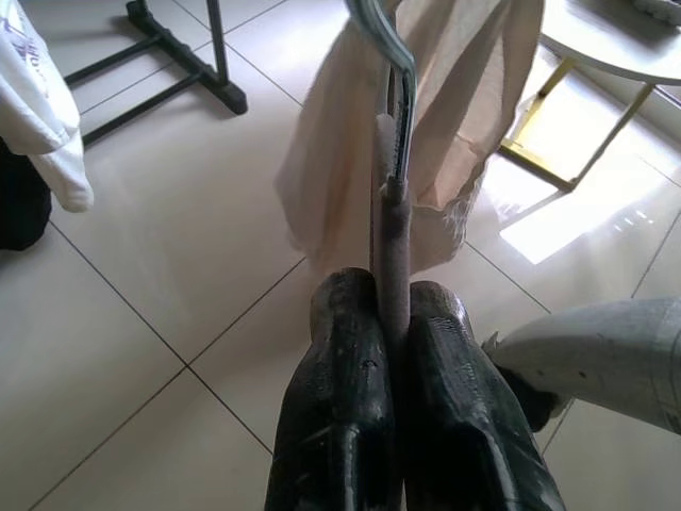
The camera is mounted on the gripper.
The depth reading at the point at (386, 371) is 2.6 in.
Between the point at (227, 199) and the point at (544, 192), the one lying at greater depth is the point at (544, 192).
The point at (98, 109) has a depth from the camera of 34.8 in.
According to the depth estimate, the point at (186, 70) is 36.3 in from the camera.
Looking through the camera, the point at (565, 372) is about 13.8 in away.
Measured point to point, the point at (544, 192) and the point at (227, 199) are 28.6 in apart.
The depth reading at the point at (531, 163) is 40.7 in.
